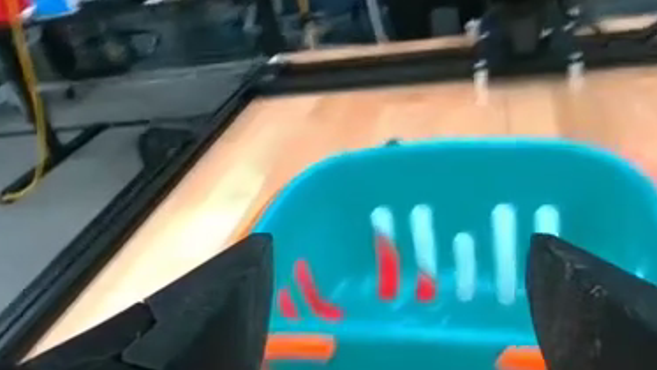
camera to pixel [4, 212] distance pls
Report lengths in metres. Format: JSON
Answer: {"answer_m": 2.684}
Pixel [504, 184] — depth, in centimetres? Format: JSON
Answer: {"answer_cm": 34.2}
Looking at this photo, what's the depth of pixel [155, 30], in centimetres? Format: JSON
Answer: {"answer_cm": 404.1}
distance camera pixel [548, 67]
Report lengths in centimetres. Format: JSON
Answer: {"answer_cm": 66.0}
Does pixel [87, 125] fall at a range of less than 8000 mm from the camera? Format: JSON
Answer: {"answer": true}
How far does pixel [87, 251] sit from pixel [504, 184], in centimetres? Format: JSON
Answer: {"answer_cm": 35.8}
